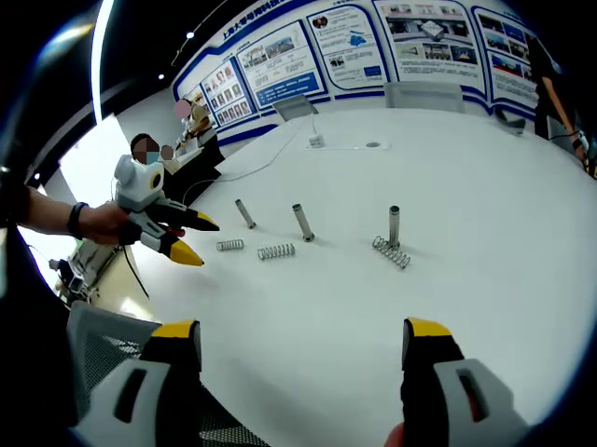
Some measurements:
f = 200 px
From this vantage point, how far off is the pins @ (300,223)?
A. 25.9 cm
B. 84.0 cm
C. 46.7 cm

A

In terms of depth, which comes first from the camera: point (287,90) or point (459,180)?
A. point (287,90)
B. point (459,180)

B

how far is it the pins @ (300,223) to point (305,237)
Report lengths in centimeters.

2.8 cm.

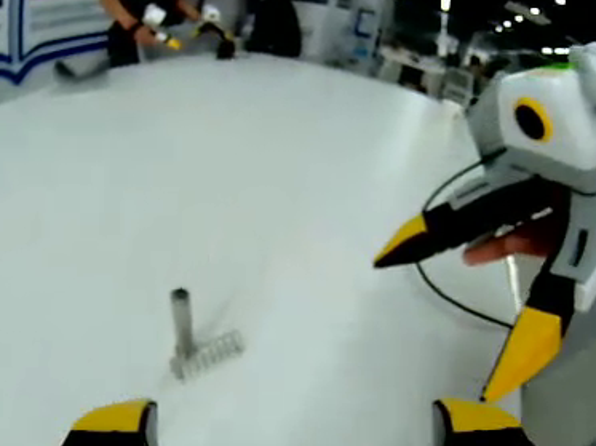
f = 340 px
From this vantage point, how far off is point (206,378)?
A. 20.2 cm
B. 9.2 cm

A

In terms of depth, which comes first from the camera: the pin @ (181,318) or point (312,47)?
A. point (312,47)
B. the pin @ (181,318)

B

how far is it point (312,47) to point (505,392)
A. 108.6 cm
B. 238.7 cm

B

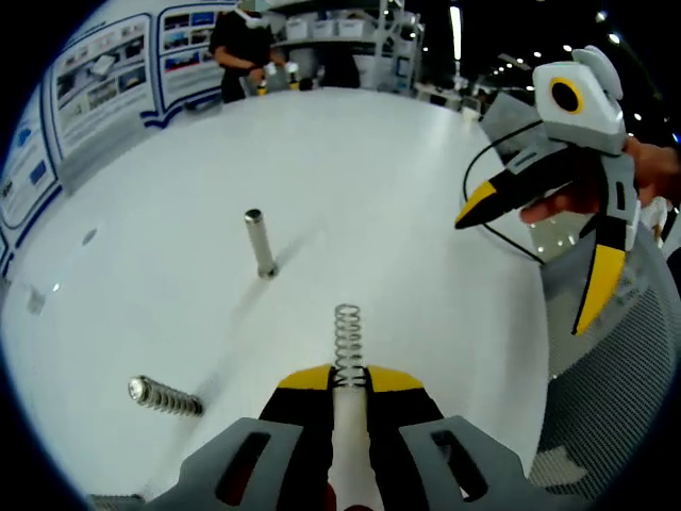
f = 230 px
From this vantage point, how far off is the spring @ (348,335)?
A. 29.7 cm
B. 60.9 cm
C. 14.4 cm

C

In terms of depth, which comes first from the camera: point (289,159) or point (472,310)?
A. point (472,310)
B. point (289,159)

A

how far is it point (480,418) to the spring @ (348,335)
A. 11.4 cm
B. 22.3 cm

A

